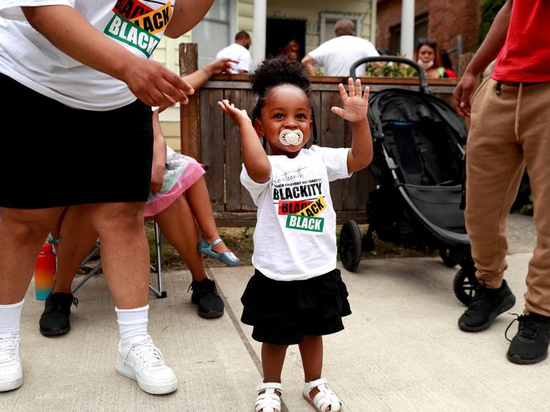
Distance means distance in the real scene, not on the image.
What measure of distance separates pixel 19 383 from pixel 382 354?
4.69 feet

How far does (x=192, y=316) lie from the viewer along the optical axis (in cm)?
292

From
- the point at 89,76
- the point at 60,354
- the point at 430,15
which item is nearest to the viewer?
the point at 89,76

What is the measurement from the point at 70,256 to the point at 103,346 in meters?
0.49

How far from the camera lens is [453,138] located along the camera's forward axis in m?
3.90

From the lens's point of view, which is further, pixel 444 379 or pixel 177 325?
pixel 177 325

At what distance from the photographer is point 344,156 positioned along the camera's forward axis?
78.4 inches

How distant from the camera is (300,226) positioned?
74.5 inches

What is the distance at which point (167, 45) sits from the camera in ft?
25.1

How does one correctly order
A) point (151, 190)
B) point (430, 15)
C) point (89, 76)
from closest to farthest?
point (89, 76) → point (151, 190) → point (430, 15)

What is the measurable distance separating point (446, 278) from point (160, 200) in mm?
1903

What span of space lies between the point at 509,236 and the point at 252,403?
3752mm

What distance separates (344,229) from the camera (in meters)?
3.85

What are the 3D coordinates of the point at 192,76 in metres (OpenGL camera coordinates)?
(-0.55, 0.86, -3.85)

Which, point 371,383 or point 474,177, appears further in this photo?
point 474,177

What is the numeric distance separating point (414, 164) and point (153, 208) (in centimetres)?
189

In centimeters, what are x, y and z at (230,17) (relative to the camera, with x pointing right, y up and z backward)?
(-69, 289, -889)

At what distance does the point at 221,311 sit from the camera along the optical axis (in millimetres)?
2889

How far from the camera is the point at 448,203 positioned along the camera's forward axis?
11.4 ft

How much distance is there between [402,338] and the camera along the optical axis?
2654mm

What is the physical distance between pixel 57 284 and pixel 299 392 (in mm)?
1392

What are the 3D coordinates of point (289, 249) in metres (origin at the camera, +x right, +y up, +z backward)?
(0.05, -0.14, -1.86)

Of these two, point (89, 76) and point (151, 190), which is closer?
point (89, 76)
